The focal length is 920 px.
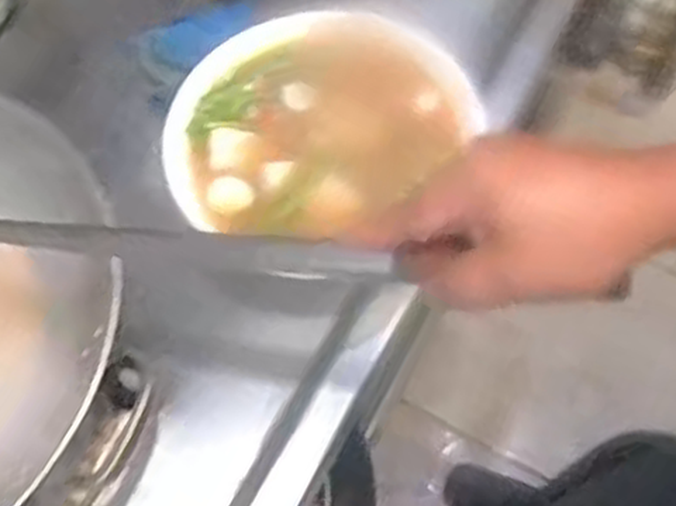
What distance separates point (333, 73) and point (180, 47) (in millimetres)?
154

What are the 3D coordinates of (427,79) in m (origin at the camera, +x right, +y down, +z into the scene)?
(0.066, -0.129, 0.679)

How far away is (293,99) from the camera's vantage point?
27.24 inches

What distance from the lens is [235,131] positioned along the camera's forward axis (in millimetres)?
675

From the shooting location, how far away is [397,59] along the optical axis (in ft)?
2.232

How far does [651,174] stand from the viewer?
15.73 inches

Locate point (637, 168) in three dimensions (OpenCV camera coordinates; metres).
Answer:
(0.128, -0.037, 0.402)

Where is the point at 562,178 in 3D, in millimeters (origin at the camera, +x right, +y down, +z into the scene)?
(96, -32, 398)

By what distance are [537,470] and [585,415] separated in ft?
0.371

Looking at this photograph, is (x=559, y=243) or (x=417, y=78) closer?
(x=559, y=243)

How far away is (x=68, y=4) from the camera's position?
0.852 meters

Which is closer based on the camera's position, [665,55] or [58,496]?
[58,496]

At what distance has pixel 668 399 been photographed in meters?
1.368

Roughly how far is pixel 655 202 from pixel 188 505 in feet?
1.372

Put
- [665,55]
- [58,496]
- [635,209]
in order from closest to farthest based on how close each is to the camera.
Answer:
1. [635,209]
2. [58,496]
3. [665,55]

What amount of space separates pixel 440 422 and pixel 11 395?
89.9cm

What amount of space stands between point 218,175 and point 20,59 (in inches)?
12.27

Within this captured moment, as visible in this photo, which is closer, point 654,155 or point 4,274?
point 654,155

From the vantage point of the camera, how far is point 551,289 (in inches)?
16.06

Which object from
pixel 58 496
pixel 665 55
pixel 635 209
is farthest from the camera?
pixel 665 55

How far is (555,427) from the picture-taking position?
4.628 feet

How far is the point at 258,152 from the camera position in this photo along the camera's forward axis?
2.205 feet

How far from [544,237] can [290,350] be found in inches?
12.57
